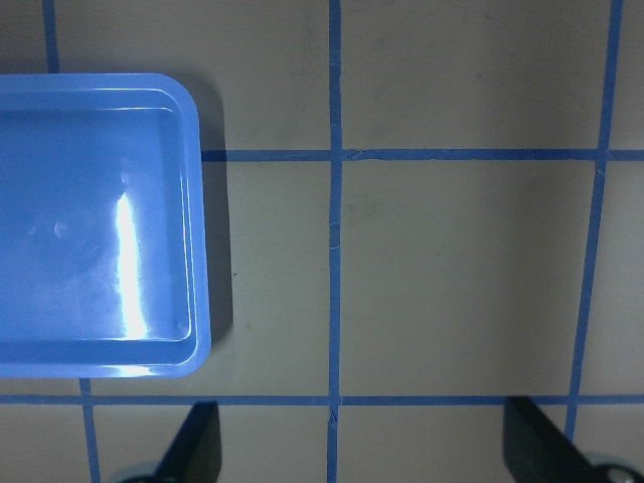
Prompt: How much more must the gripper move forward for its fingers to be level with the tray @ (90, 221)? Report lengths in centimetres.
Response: 27.5 cm.

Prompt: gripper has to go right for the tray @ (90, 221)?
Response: No.

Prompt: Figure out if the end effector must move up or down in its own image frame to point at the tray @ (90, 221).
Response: Up.

